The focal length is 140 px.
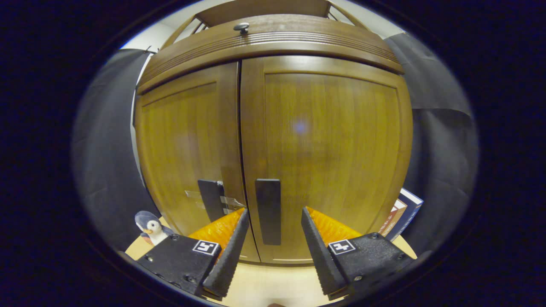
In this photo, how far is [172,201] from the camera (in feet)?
0.751

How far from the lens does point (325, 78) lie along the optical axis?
5.54 inches

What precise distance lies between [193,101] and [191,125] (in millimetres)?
40

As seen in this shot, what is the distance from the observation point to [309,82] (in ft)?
0.477

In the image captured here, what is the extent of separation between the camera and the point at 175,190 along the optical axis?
0.707 ft

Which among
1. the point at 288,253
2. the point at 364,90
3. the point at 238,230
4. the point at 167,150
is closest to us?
the point at 238,230

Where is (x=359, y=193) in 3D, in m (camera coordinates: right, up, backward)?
(0.139, -0.068, -0.182)

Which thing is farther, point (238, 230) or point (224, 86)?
point (224, 86)

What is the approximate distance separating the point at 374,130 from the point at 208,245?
235 mm

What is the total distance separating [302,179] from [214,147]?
132mm

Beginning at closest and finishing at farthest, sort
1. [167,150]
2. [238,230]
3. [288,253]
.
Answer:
[238,230]
[167,150]
[288,253]

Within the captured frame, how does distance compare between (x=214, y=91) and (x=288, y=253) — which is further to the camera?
(x=288, y=253)

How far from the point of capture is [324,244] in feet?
0.236

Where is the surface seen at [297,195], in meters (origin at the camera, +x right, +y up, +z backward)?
(0.036, -0.065, -0.192)

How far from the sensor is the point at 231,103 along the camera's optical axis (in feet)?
0.526

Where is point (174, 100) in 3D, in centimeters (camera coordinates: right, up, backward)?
(-16.0, 10.4, -16.1)

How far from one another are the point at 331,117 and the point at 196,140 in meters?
0.190

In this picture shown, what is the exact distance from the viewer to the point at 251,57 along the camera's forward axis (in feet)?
0.461

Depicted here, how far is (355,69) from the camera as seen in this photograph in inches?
5.13

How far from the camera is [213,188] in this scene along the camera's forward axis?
0.519 ft

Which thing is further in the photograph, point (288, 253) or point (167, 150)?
point (288, 253)

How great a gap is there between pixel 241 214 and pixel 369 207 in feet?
0.723

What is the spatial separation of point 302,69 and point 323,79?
0.100ft
